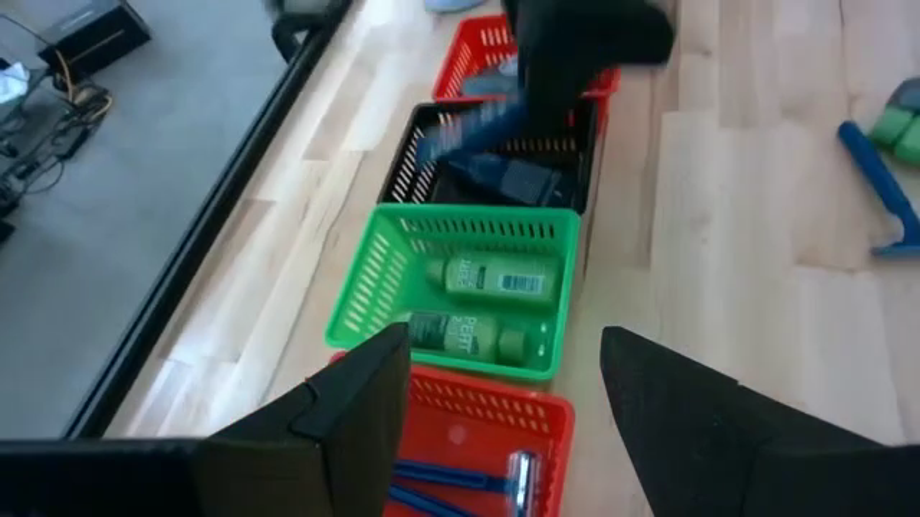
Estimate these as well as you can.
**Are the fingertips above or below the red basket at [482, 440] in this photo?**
above

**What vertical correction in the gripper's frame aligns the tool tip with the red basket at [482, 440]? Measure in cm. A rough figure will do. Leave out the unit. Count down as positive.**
15

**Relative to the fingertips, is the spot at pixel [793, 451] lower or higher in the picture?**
lower

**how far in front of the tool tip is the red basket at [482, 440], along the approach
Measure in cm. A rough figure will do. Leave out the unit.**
15

